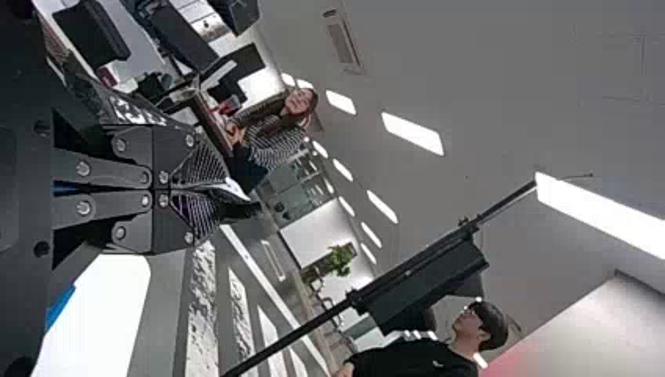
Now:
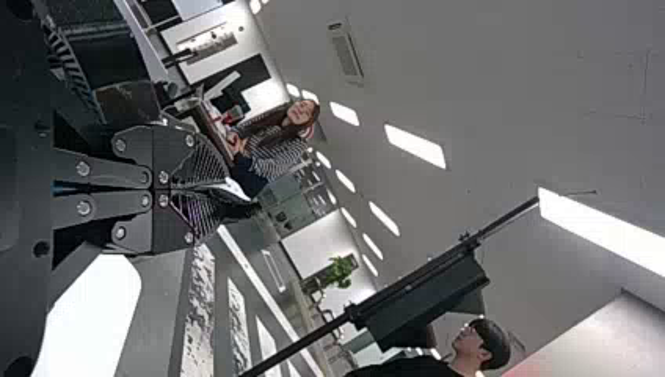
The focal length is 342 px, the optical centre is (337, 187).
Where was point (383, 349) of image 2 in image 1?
[385, 332]
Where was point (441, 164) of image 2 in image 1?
[439, 151]
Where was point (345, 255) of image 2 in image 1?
[344, 244]
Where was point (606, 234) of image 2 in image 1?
[602, 217]
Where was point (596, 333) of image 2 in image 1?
[591, 314]
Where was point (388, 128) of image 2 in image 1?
[384, 115]
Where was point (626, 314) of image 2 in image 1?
[619, 295]
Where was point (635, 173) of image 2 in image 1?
[631, 156]
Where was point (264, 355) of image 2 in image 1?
[266, 343]
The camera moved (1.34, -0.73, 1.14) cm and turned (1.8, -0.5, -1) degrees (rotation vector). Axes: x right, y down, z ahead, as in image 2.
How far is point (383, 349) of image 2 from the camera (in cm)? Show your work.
Same point in image 1: (385, 332)
Lens distortion: small
Corrected for the turn = (385, 332) rotated by (-1.8, 0.5, 1) degrees = (386, 346)
Parallax in x = 386 - 383 = 3 px, too small to triangulate
Depth by eye ≈ 174.9 cm
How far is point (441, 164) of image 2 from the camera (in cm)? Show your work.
Same point in image 1: (439, 151)
Lens distortion: small
Corrected for the turn = (439, 151) rotated by (-1.8, 0.5, 1) degrees = (442, 164)
Parallax in x = 442 - 441 = 1 px, too small to triangulate
Depth by eye ≈ 367.3 cm
